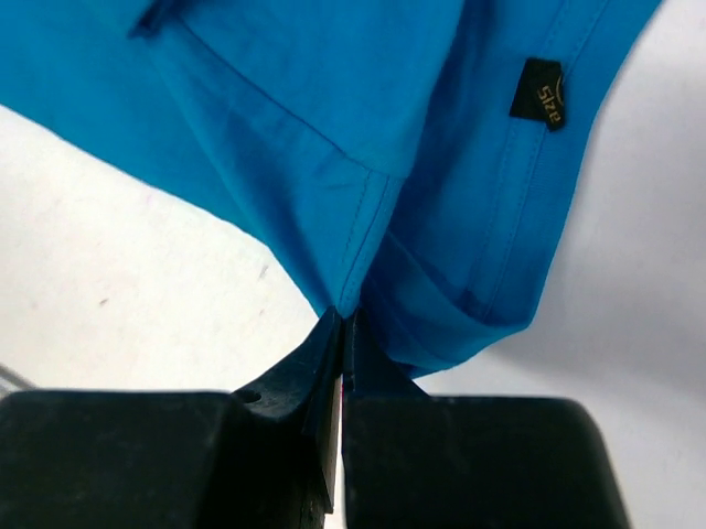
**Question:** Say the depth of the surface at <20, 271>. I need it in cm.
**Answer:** Close to 24.6 cm.

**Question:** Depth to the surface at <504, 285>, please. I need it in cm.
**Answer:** It's 15.1 cm away.

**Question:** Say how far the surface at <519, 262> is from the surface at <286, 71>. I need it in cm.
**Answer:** I get 10.4 cm.

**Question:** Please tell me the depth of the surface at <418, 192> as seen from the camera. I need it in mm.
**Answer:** Maybe 151 mm.

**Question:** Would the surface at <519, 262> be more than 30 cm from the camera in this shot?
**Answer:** No

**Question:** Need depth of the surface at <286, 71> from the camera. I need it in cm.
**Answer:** Around 15.0 cm.

